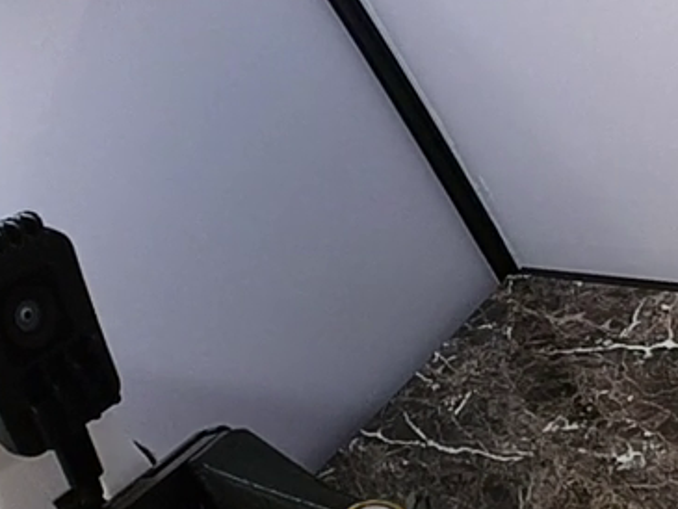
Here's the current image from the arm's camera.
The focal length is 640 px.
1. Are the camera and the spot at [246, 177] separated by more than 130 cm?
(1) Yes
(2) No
2
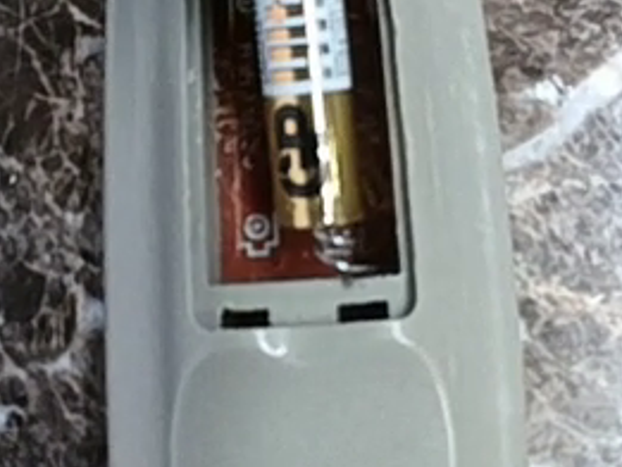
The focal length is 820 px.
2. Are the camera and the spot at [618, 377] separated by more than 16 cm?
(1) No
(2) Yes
1
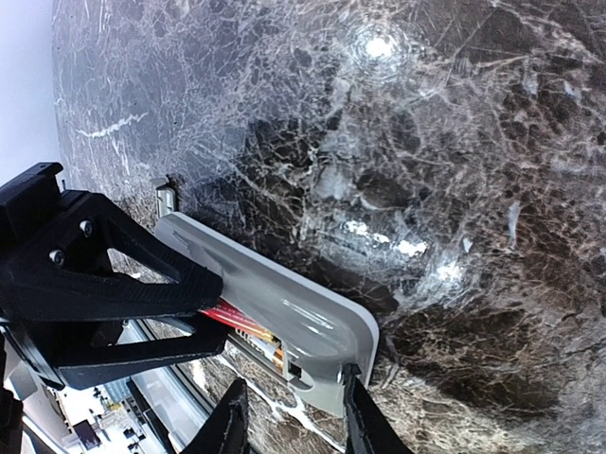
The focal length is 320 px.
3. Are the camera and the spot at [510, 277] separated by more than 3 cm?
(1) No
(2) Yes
2
